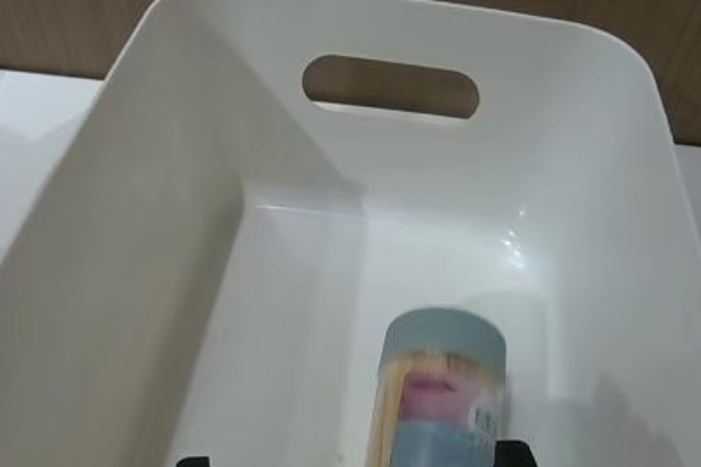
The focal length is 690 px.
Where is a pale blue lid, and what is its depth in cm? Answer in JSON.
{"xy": [423, 331], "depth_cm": 26.3}
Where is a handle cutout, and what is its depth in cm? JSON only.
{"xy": [334, 79], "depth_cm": 40.9}
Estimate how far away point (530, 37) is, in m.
0.28
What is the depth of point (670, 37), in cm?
36.4
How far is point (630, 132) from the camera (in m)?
0.26
